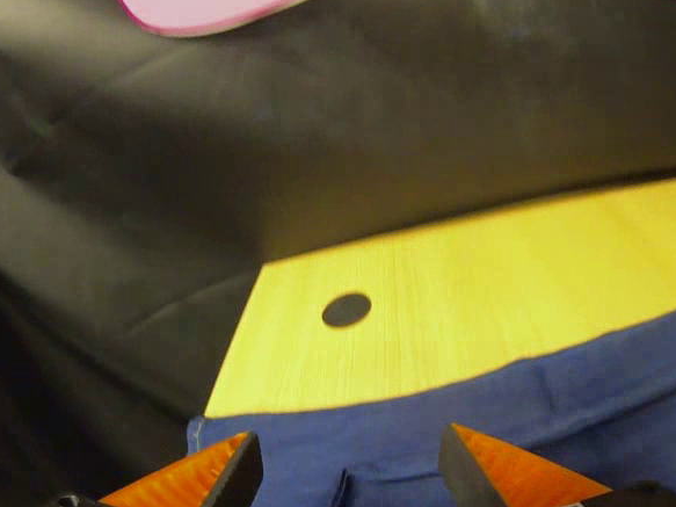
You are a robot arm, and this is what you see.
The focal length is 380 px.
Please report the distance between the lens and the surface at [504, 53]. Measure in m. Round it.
Around 0.32 m
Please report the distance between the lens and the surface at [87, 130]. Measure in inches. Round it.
Around 15 in
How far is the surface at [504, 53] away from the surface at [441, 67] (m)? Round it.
Around 0.08 m
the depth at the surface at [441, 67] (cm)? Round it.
Around 34 cm
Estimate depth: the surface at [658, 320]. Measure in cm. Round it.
Around 21 cm
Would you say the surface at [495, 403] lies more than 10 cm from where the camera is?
Yes
